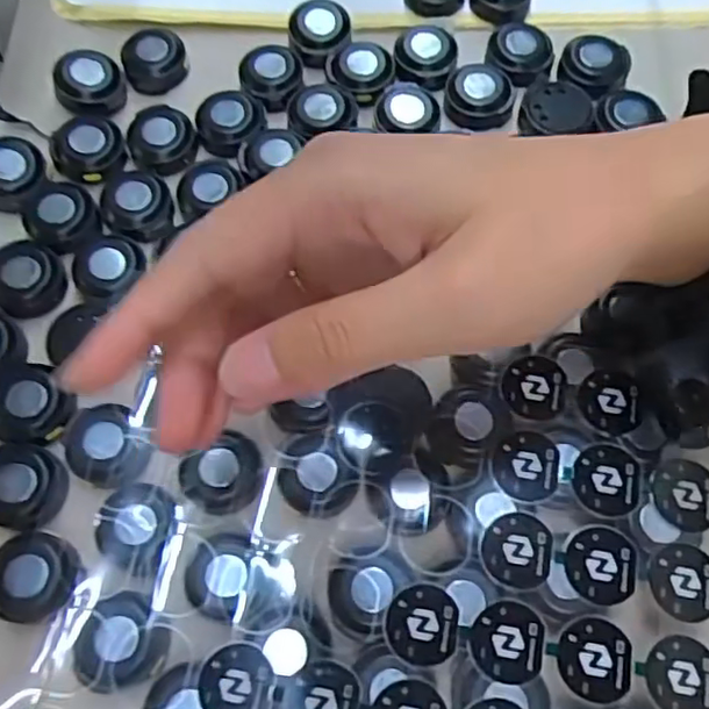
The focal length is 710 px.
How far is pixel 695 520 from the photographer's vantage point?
0.787 ft

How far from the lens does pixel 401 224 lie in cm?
16.7

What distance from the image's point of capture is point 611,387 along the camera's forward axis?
0.26 m

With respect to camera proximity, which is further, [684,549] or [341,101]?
[341,101]

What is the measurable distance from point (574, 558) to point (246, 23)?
280 mm

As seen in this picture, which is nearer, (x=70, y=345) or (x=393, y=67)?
(x=70, y=345)

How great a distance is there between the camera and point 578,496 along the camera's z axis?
24.4cm

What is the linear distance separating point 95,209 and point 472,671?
0.753 feet

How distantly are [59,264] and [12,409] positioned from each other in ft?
0.21

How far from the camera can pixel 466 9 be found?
0.34 m

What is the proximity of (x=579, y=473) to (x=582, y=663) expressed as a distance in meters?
0.06

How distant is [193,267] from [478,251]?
67 mm

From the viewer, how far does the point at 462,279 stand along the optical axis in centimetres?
16.0

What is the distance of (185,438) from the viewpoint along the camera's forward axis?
0.19 m

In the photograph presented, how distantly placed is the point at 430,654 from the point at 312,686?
3.9 cm

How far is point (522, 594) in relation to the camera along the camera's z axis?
0.23m

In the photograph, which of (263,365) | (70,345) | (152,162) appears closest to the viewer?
(263,365)

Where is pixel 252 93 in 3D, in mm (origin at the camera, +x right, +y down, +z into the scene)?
(-45, -116, 317)

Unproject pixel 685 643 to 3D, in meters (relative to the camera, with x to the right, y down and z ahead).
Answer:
(0.105, 0.092, 0.226)

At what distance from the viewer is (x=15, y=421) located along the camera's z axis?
25.7cm

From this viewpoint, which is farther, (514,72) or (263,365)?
(514,72)

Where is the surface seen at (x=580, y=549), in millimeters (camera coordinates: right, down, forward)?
(75, 65, 237)

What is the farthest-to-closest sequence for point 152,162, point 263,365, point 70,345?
point 152,162
point 70,345
point 263,365
